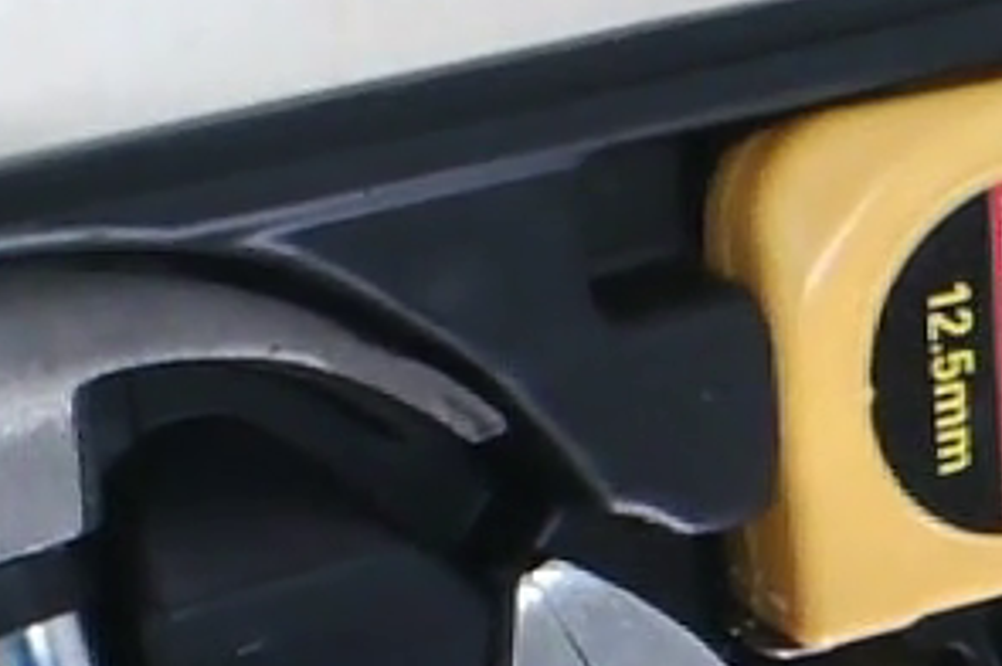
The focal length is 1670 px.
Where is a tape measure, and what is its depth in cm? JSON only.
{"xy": [986, 263], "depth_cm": 18.0}
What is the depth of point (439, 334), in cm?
16.6
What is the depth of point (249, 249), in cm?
15.7
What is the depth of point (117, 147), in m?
0.152
